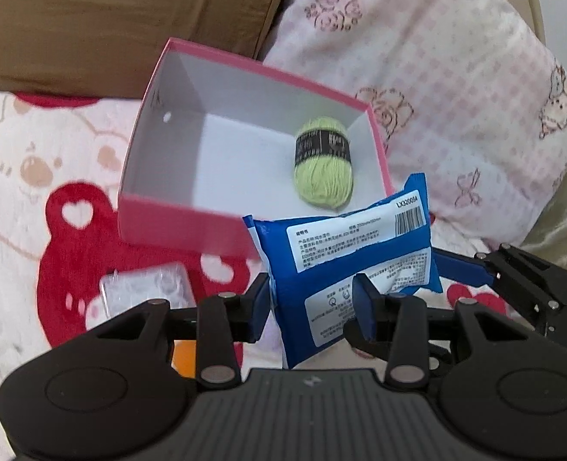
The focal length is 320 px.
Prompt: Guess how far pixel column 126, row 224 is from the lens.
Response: 10.3 inches.

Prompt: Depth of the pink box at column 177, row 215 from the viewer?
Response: 9.8 inches.

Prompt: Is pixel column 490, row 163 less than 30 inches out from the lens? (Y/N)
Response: Y.

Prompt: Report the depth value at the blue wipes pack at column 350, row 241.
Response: 6.0 inches.

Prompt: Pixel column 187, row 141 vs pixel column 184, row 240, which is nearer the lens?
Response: Pixel column 184, row 240.

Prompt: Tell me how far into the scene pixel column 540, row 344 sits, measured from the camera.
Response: 2.3 inches.

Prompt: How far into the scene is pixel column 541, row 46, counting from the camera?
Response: 13.0 inches.

